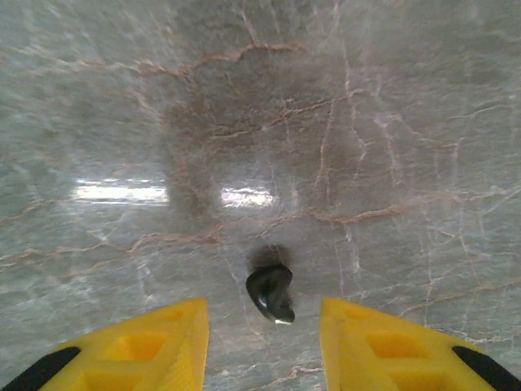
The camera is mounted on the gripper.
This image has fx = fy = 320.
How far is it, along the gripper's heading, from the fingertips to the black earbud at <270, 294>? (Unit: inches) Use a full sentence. The fingertips would draw level with the black earbud at <270, 294> after a forward move of 0.6 inches.
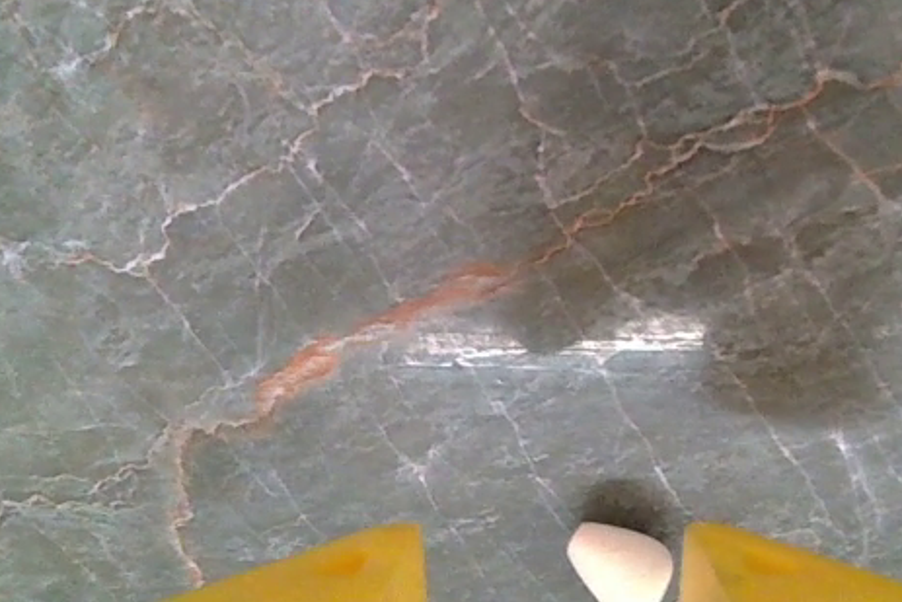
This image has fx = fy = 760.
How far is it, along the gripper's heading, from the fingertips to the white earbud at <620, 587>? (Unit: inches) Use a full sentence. The fingertips would draw level with the white earbud at <620, 587> after a forward move of 0.6 inches.
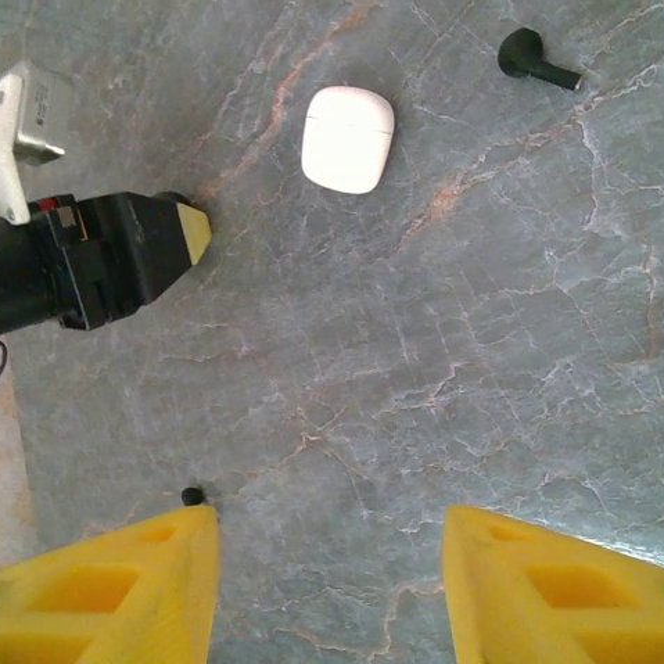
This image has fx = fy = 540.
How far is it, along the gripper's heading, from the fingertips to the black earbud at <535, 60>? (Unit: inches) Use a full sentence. The fingertips would draw level with the black earbud at <535, 60> after a forward move of 5.9 inches.
